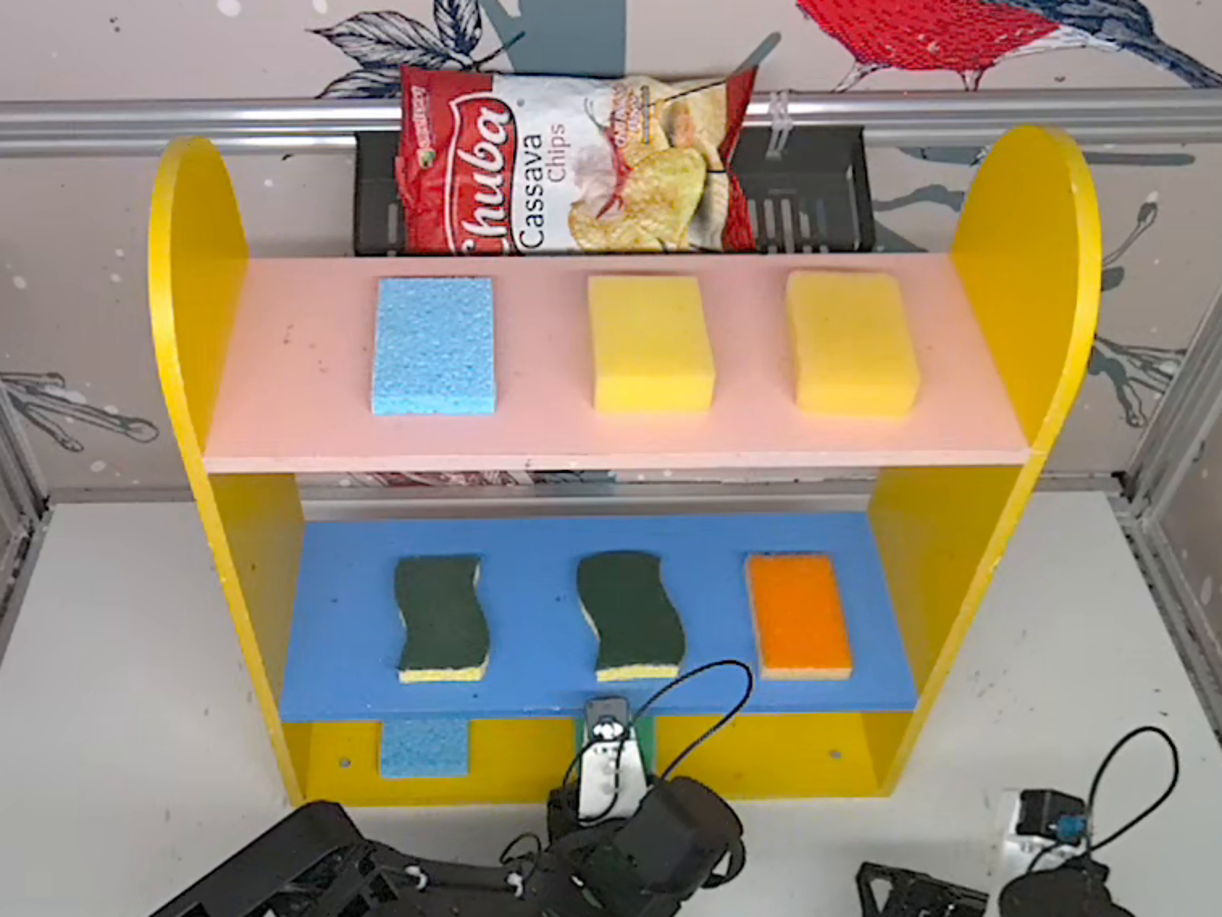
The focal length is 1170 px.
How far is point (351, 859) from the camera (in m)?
0.552
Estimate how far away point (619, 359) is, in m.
0.702
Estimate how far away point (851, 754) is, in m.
1.017
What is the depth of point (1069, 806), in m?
0.726
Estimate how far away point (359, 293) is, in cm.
78.6
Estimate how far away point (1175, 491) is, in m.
1.240
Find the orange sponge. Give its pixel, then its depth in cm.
(799, 606), 93.3 cm
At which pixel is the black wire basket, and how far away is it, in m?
(806, 176), 0.956 m
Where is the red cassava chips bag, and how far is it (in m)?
(491, 163), 0.889 m
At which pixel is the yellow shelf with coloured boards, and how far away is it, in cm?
(446, 509), 126.1 cm
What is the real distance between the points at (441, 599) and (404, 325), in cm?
25.7
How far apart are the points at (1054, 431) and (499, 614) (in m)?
0.432
